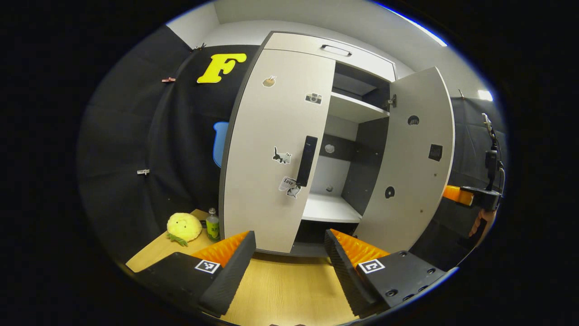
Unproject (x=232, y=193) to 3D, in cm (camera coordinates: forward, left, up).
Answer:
(42.7, 17.7, -10.2)

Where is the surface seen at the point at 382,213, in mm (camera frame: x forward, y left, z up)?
(369, -300, -175)

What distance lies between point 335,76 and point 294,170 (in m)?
0.495

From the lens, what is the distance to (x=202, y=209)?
0.851m

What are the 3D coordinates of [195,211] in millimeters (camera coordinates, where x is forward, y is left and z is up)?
(836, 662, -377)

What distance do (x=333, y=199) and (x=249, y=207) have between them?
17.02 inches

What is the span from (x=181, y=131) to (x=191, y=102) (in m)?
0.214

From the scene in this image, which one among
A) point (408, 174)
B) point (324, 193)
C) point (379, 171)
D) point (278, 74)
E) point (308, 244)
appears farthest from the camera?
point (324, 193)

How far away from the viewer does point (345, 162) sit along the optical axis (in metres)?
0.718

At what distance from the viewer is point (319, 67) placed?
1.180ft

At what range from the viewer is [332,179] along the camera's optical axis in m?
0.740

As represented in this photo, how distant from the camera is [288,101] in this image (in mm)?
379

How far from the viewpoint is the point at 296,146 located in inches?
15.76

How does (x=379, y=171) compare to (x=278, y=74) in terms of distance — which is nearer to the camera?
(x=278, y=74)

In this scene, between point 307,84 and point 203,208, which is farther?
point 203,208

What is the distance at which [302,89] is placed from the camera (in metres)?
0.373

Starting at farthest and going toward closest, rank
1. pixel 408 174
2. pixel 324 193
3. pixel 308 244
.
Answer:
pixel 324 193, pixel 308 244, pixel 408 174

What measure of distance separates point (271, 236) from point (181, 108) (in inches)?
37.85

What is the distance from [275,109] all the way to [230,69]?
27.13 inches

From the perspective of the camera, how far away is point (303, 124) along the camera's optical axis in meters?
0.390

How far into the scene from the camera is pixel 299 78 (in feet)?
1.202

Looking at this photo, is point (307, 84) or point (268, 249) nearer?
point (307, 84)

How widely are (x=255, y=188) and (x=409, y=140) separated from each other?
0.485m
